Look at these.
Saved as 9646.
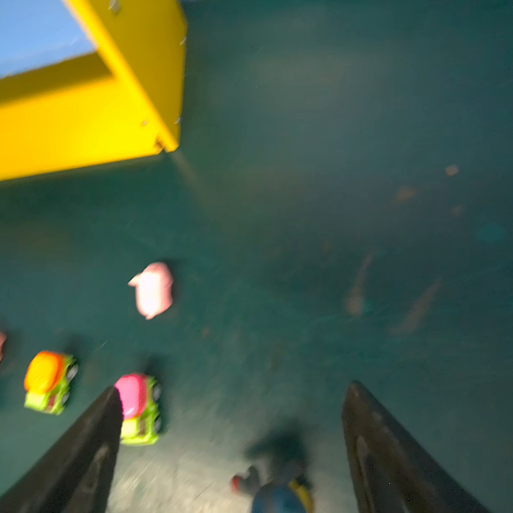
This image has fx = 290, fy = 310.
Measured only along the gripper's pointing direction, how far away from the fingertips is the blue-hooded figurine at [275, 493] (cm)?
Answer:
About 3.1 centimeters
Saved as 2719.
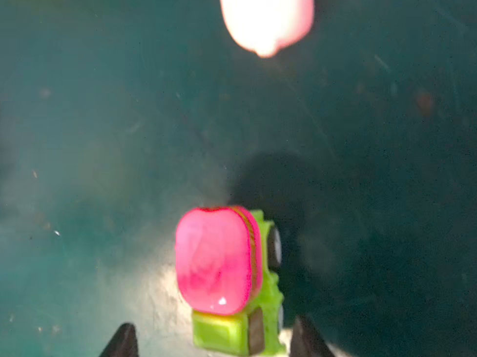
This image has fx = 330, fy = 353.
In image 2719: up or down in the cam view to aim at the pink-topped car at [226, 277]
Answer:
Up
